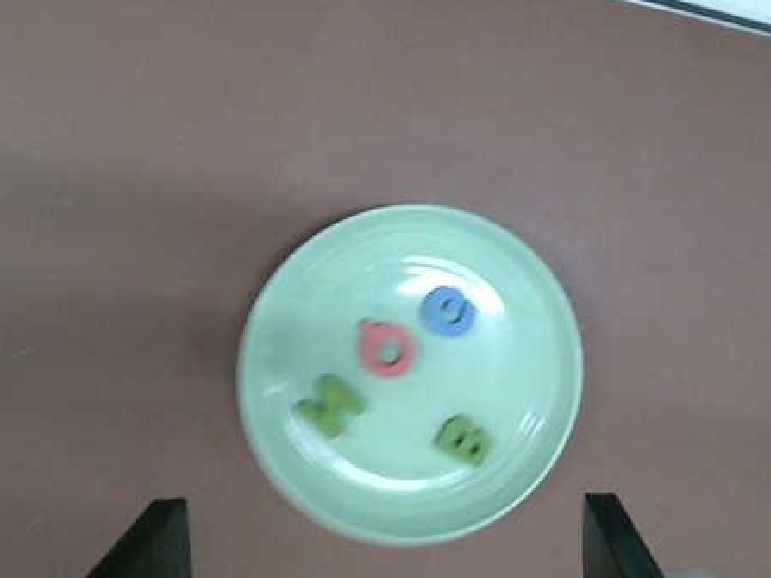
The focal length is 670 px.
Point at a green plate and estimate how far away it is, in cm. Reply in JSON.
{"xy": [513, 347], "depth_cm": 40.8}
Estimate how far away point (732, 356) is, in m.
0.429
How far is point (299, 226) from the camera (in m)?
0.399
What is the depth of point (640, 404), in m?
0.425
